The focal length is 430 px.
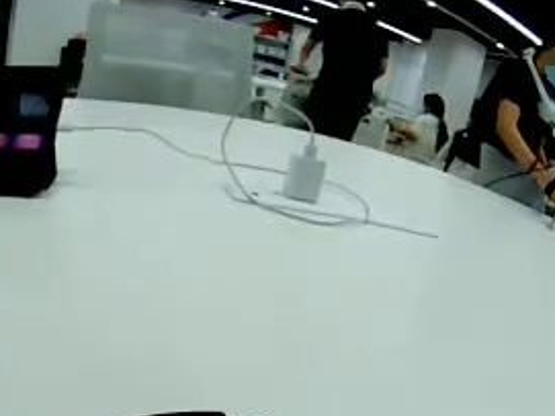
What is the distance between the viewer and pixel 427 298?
15.53 inches

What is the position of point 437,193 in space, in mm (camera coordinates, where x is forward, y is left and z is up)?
(928, -356, 47)

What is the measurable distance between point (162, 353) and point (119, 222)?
0.176 meters

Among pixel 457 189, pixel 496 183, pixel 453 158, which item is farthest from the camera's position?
pixel 453 158

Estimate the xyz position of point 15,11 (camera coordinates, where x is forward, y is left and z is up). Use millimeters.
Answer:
(4104, 2846, 2549)

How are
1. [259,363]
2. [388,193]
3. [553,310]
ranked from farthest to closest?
1. [388,193]
2. [553,310]
3. [259,363]

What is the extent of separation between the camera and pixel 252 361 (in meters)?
0.241

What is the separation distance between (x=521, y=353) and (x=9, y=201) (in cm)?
50.7

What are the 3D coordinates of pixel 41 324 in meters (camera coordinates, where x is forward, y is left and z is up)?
(0.217, 0.136, -0.063)

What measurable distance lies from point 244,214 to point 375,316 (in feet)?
0.615

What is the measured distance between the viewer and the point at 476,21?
5352 millimetres

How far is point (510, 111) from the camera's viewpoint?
133.8 centimetres

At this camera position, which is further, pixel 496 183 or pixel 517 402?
pixel 496 183

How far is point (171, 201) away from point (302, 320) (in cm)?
21.1

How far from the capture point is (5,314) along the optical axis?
21.5 cm

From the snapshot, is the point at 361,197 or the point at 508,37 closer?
the point at 361,197

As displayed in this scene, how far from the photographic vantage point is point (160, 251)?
336 millimetres

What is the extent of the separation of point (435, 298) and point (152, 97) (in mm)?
922

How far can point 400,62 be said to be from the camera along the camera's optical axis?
658.3 cm

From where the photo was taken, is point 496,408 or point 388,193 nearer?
point 496,408

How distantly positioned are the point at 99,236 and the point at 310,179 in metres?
0.275

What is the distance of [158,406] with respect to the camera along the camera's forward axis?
0.617ft

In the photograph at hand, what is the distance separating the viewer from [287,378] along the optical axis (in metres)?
0.235
